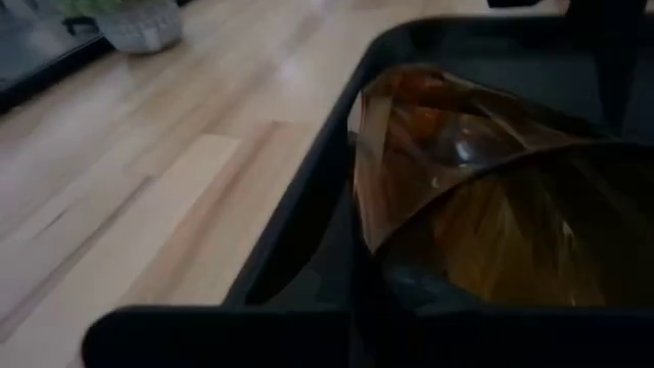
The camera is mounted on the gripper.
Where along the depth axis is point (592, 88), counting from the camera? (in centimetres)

~23.7 centimetres

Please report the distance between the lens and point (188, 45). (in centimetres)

~40.2 centimetres

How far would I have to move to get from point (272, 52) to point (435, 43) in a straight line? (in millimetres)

~170 millimetres

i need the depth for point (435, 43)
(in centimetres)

~29.3 centimetres

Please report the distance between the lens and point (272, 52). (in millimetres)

~357 millimetres

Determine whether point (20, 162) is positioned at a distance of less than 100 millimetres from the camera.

no

